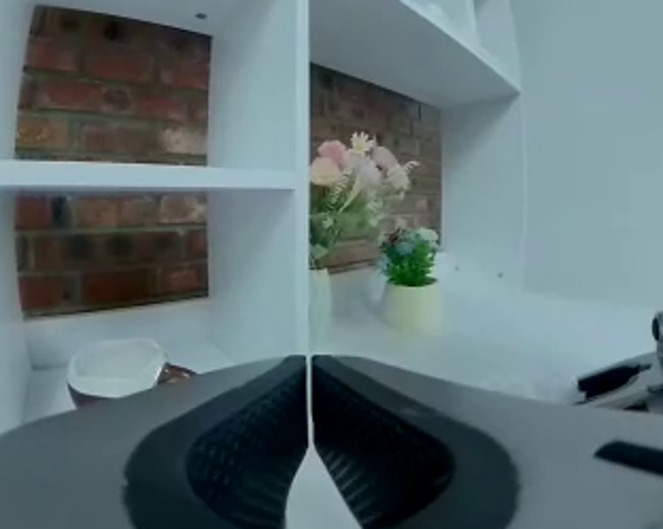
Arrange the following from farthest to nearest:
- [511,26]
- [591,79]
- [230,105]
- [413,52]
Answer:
1. [511,26]
2. [591,79]
3. [413,52]
4. [230,105]

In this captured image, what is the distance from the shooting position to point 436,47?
46.9 cm

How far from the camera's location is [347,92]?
0.70m

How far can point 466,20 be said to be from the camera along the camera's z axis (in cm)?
47.2

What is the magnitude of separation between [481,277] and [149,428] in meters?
0.92

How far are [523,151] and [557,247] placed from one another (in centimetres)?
25.0

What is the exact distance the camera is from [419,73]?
588 millimetres

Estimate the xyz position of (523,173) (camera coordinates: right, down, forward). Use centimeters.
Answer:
(48.7, -21.3, 72.7)

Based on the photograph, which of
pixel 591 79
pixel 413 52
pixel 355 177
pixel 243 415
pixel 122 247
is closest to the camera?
pixel 243 415

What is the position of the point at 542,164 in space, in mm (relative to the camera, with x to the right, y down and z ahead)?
(525, -226, 695)

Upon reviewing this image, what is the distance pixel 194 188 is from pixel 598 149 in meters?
0.84

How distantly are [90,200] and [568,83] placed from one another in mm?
1012

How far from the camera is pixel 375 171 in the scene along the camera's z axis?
434mm

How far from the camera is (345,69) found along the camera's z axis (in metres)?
0.57

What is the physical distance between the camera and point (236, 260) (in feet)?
1.22

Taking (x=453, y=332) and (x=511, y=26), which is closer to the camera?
(x=453, y=332)

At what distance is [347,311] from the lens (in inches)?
26.30

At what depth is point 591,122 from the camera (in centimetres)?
59.5

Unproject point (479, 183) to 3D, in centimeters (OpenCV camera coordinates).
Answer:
(40.5, -20.8, 82.1)

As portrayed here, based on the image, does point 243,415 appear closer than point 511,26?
Yes

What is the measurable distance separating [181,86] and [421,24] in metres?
0.40

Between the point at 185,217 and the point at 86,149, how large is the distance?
0.19 meters
